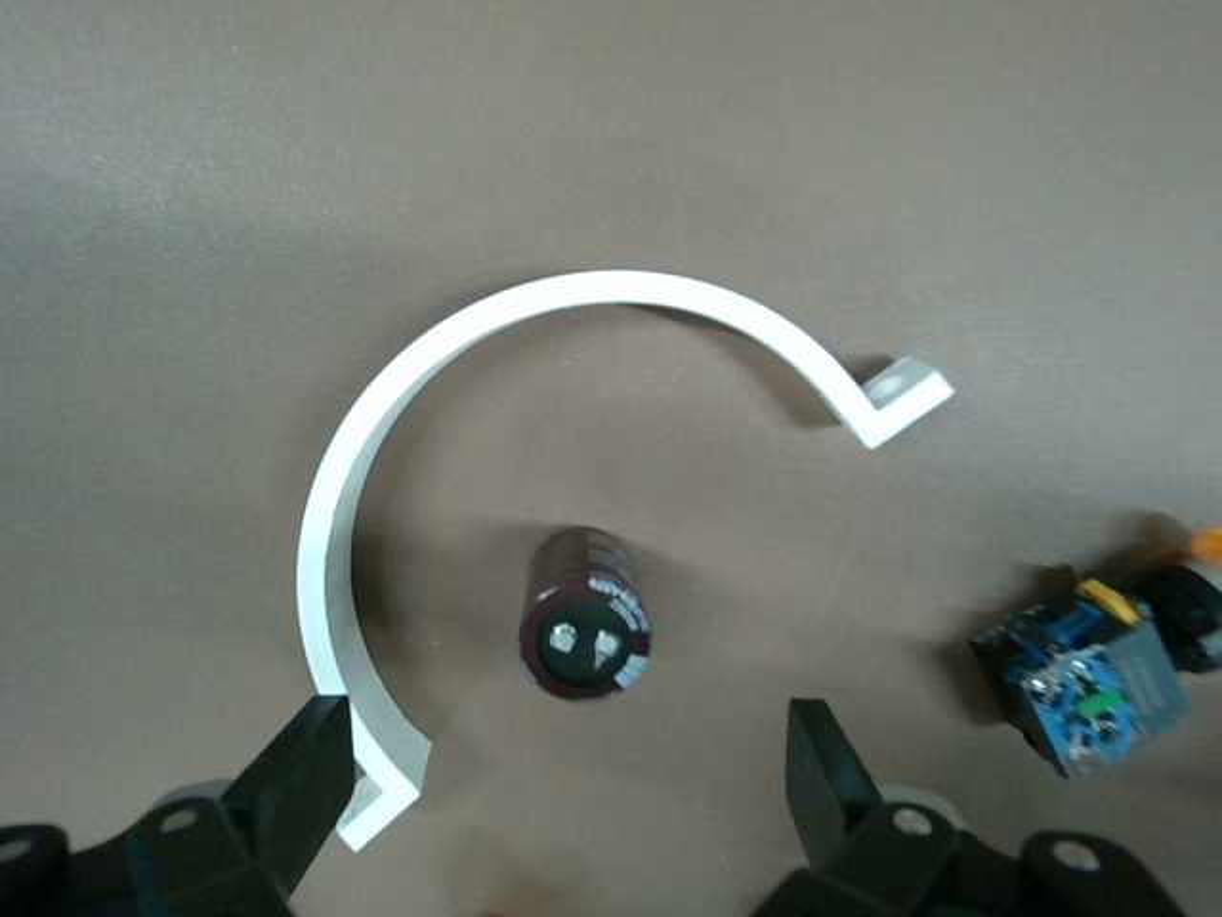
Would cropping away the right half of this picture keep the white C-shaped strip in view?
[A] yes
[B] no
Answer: A
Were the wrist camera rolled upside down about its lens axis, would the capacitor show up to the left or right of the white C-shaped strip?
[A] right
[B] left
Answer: B
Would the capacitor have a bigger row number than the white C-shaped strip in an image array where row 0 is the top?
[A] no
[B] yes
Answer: B
